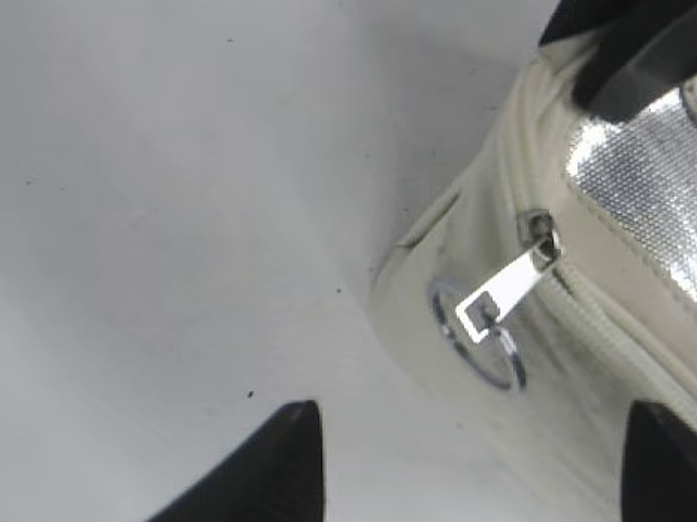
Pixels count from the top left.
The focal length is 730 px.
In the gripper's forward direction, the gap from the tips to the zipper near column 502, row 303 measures 4.0 centimetres.
